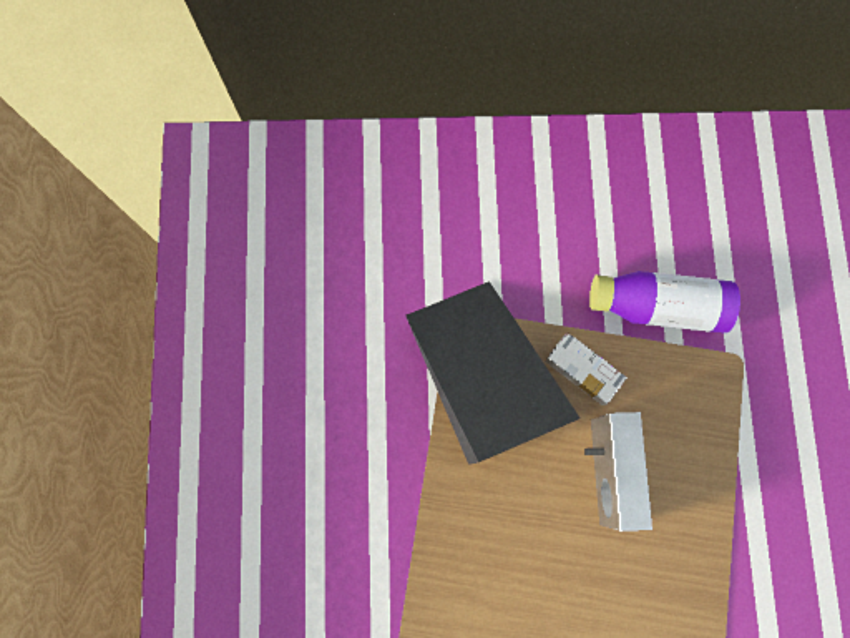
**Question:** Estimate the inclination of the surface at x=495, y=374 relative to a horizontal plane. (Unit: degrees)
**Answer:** 34°

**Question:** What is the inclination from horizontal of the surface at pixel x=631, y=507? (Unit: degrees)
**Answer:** 0°

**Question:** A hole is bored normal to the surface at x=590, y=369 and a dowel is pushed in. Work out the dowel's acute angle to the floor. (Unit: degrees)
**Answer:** 90°

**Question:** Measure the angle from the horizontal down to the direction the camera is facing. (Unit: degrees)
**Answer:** 78°

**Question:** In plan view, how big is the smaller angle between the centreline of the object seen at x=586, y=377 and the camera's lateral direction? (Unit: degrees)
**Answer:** 38°

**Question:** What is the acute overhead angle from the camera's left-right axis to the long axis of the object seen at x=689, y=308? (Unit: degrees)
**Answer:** 6°

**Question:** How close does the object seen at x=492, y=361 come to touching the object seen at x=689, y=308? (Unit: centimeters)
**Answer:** 6.8 centimeters

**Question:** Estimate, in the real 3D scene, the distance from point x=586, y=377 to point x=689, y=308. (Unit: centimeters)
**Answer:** 10.2 centimeters

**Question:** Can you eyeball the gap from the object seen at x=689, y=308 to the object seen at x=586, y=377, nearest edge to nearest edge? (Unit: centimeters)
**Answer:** 2.9 centimeters

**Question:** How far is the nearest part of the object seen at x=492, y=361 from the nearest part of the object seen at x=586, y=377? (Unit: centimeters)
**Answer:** 1.5 centimeters

